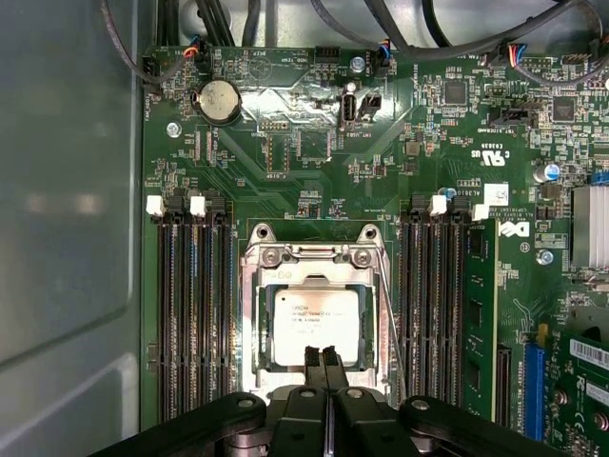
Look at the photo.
The range from the camera to point (451, 140) is 20 centimetres.
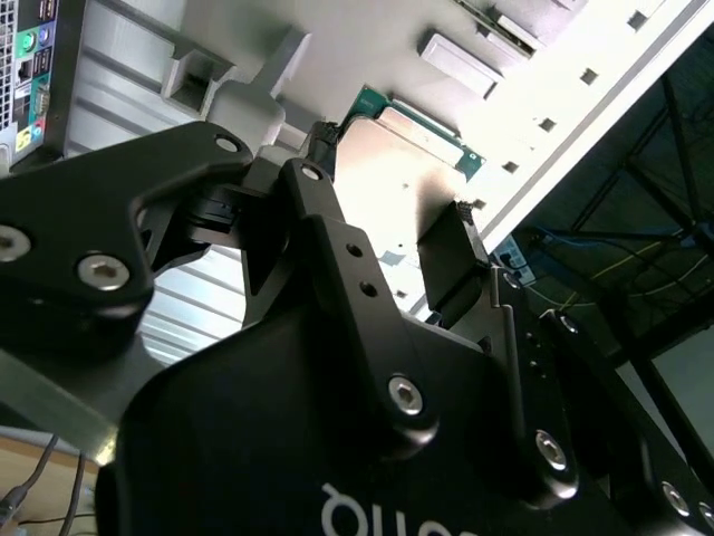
The range from the camera to point (600, 256) is 136 centimetres.
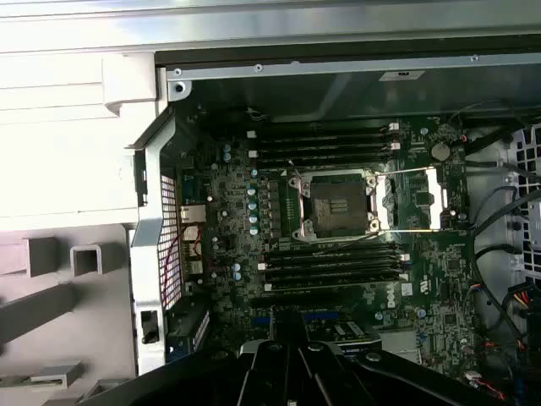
The range from the camera to point (446, 144) is 36 centimetres.
